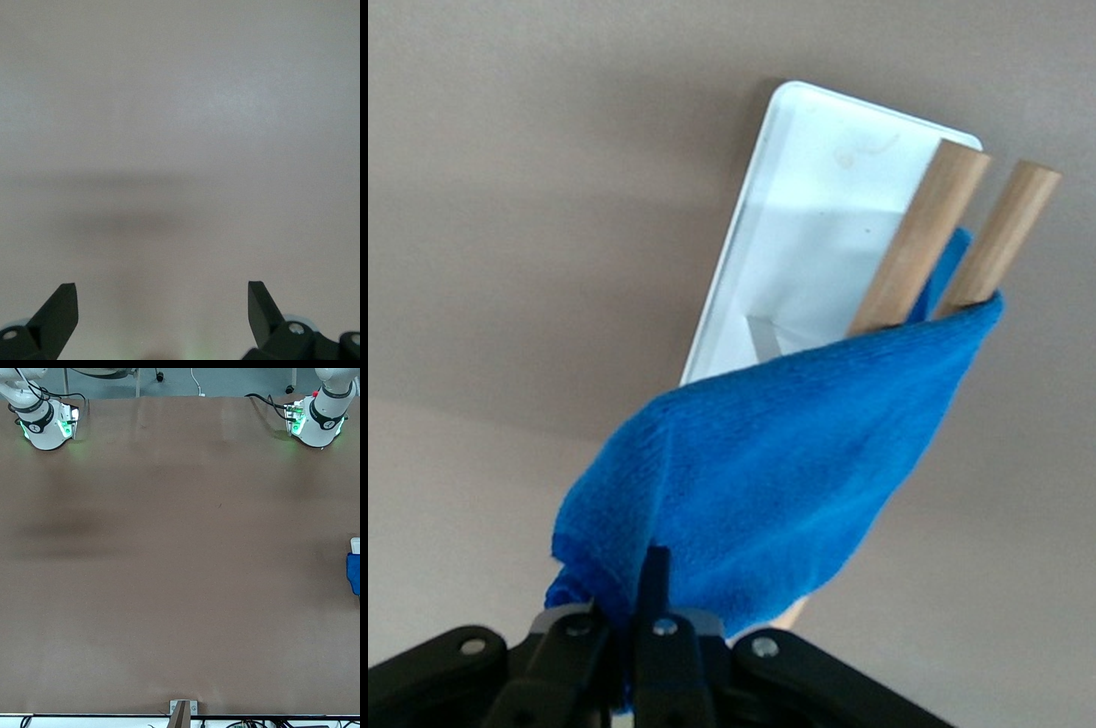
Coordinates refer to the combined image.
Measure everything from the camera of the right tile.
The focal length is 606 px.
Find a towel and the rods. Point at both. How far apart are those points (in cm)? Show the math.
Towel: pixel (795, 465), depth ≈ 18.8 cm
Rods: pixel (920, 231), depth ≈ 18.3 cm
Offset in the image plane ≈ 8.1 cm
Depth offset = 18.8 - 18.3 = 0.5 cm
Distance = sqrt(offset in the image plane^2 + depth offset^2) = sqrt(8.1^2 + 0.5^2) = 8.1 cm
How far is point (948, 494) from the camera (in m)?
0.386
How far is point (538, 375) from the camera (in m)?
0.342
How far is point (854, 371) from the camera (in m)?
0.179
